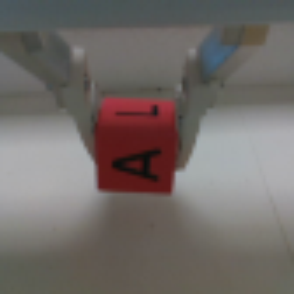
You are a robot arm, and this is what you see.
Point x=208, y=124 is 0.0 cm above the table.
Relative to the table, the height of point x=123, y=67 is 2.1 cm.
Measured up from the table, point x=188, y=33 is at 4.6 cm.
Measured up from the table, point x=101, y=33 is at 4.8 cm.
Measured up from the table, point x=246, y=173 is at 0.0 cm.
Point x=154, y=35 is 4.6 cm above the table.
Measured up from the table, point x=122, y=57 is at 2.9 cm.
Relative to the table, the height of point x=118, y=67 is 2.1 cm.
